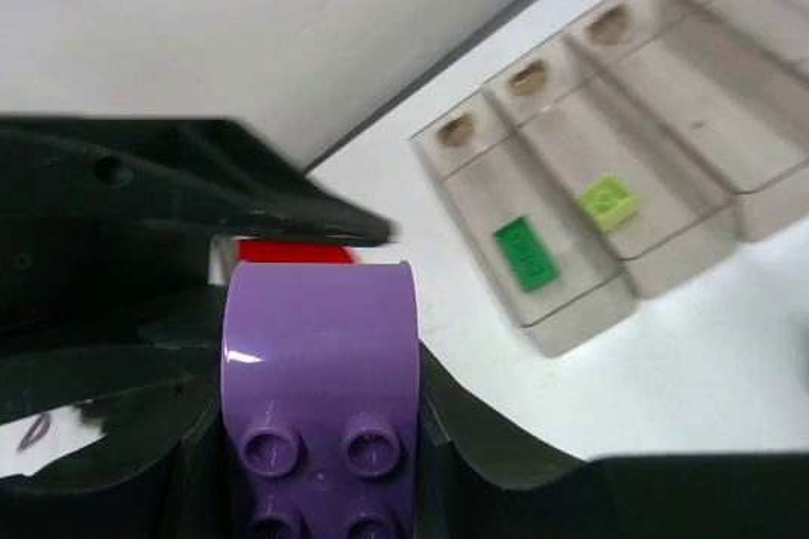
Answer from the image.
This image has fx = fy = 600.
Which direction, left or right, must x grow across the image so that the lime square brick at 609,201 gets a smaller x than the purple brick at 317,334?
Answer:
left
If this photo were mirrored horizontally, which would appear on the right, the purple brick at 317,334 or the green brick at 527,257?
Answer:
the purple brick
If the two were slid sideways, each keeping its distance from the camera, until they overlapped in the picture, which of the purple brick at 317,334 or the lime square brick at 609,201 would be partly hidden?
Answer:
the lime square brick
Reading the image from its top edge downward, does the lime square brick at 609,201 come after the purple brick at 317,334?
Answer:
no
